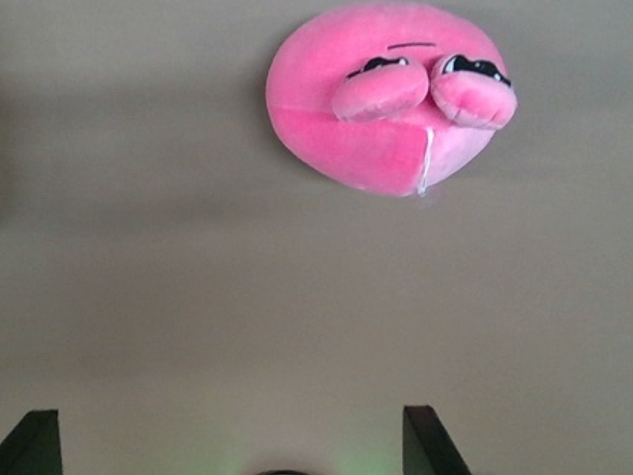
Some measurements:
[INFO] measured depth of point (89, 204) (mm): 572
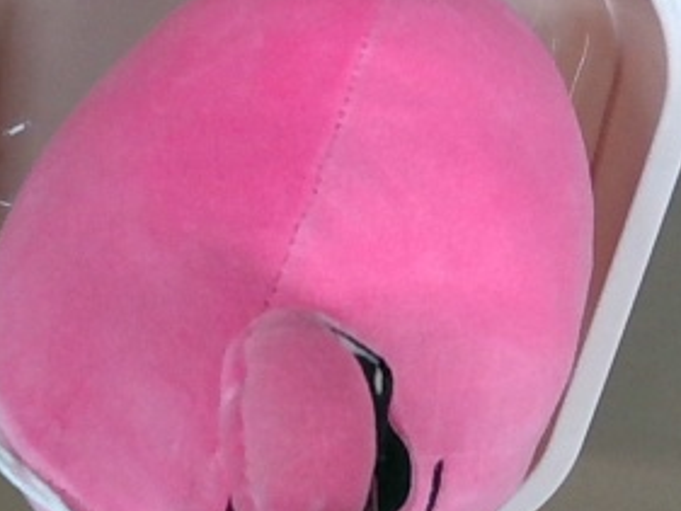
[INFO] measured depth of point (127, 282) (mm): 182
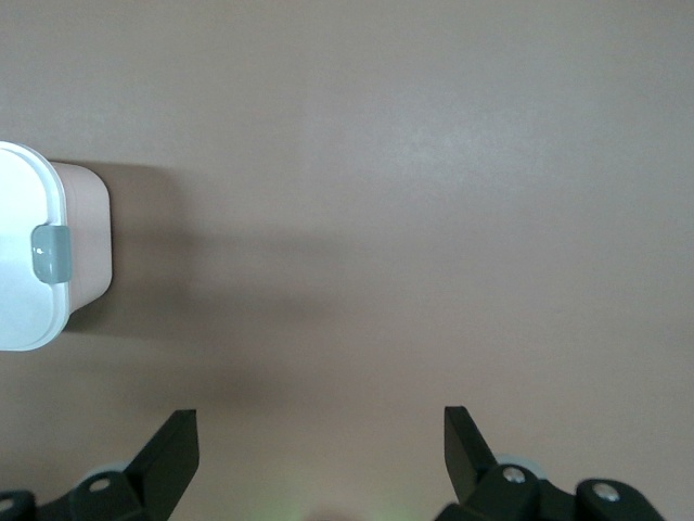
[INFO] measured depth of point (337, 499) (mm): 680
